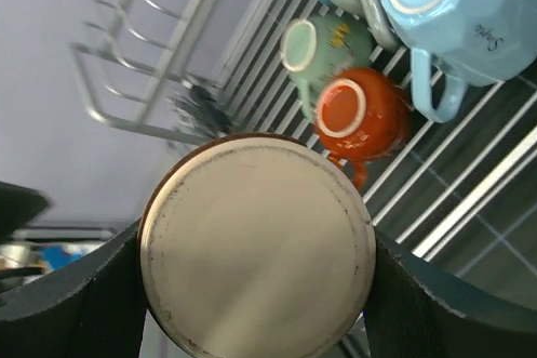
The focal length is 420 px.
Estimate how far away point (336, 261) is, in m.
0.115
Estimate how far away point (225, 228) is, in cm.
11.2
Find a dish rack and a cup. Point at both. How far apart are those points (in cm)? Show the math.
Dish rack: pixel (481, 179), depth ≈ 36.8 cm
Cup: pixel (363, 114), depth ≈ 34.2 cm
Gap in the image plane ≈ 12.2 cm
Depth gap = 36.8 − 34.2 = 2.6 cm
Straight-line distance = √(gap in the image plane² + depth gap²) = √(12.2² + 2.6²) = 12.5 cm
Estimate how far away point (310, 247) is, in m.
0.114
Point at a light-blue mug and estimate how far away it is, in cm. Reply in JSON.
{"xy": [471, 17], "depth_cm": 25.1}
